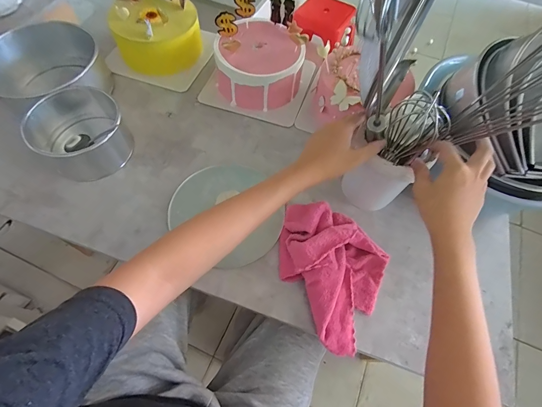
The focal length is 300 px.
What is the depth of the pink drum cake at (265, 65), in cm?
60.2
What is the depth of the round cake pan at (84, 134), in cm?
51.3
